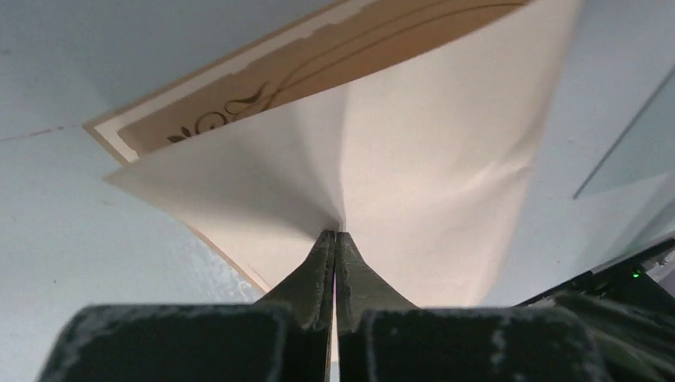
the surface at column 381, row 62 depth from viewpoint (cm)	11.5
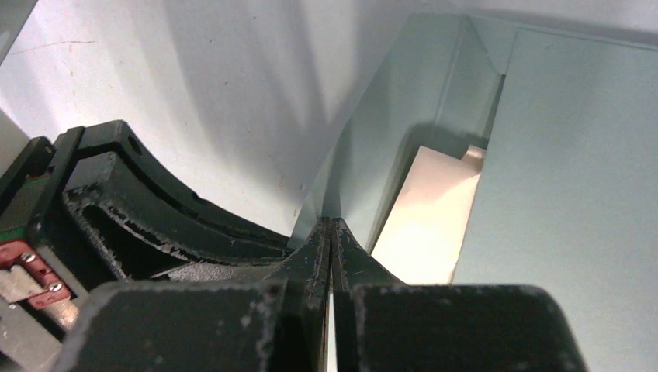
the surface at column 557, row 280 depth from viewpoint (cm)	12.9
